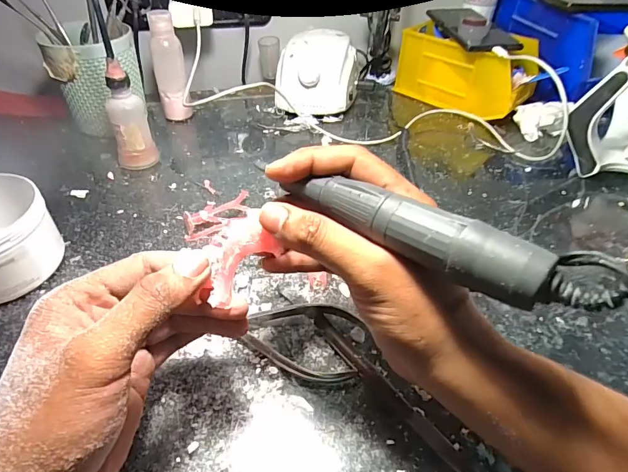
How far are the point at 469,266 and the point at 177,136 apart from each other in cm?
42.8

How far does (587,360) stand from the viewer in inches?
11.26

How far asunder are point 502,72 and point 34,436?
0.56m

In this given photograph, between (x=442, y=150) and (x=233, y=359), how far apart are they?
1.188 feet

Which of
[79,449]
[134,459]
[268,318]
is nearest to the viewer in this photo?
[79,449]

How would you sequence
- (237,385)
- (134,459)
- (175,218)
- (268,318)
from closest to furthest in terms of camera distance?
(134,459), (237,385), (268,318), (175,218)

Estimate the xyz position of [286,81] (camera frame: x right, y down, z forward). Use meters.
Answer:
(-0.037, -0.205, 0.527)

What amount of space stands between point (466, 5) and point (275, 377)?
634mm

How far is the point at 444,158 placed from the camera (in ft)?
1.58

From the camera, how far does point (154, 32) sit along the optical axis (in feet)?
1.49

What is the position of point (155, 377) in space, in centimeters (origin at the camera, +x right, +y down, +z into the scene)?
(-10.5, 9.3, 26.0)

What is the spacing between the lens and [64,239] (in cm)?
34.7

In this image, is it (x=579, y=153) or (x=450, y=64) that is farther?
(x=450, y=64)

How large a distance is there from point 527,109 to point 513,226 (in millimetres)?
225

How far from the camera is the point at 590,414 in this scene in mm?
181

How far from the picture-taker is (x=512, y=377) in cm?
18.9

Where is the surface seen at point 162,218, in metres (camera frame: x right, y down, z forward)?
(-0.146, -0.016, 0.377)

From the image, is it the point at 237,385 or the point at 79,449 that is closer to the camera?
the point at 79,449

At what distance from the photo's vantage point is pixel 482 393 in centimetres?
18.9

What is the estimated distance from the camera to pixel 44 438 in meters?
0.14

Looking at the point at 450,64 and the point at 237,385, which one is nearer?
the point at 237,385

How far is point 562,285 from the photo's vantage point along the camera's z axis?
0.507 feet

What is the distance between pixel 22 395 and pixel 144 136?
0.33 metres
